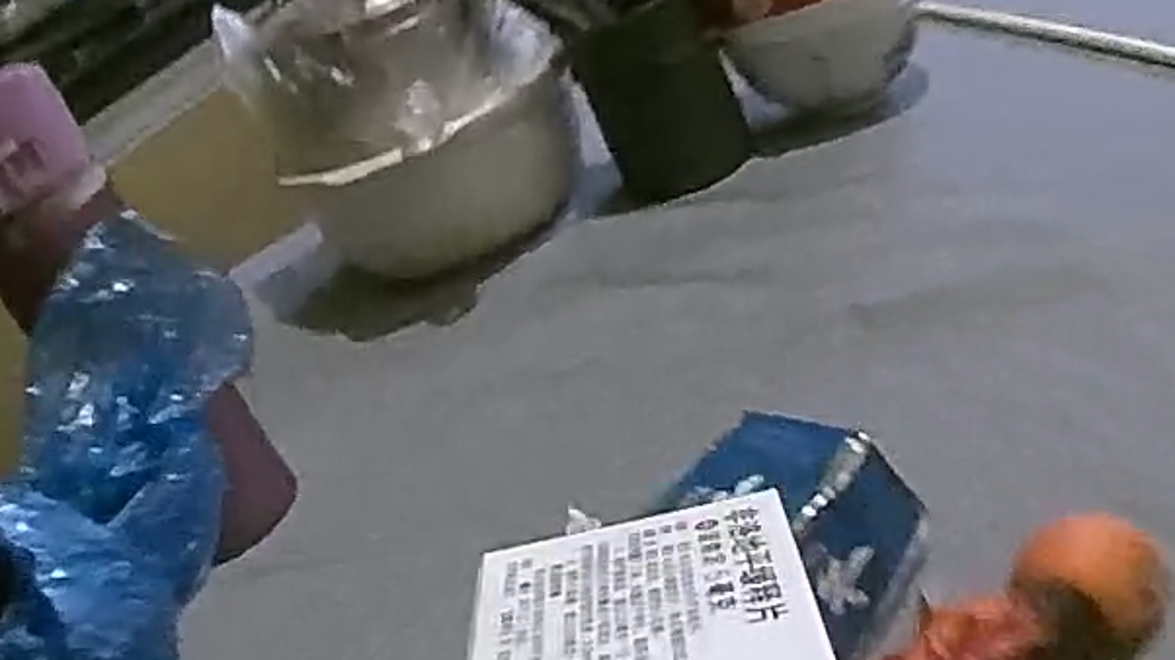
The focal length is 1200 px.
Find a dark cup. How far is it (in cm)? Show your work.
Position in the image: (654, 79)
Edge pixels: (591, 110), (721, 57)
Size in the image = √((721 - 591)² + (110 - 57)²) = 140 px
Physical size ≈ 7.2 cm
Depth = focal length × physical size / size in the image = 1200 × 7.2 / 140 = 61.7 cm
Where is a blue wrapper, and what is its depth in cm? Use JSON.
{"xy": [861, 528], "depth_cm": 33.4}
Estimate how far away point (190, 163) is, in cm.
81.8
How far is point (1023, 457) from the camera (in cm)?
36.8
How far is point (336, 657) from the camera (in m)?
0.415
